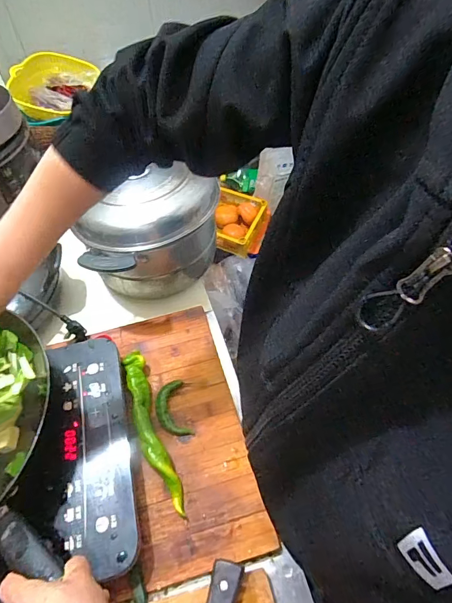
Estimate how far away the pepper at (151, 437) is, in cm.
56.6
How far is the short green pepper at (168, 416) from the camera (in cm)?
58.6
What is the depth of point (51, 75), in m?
1.133
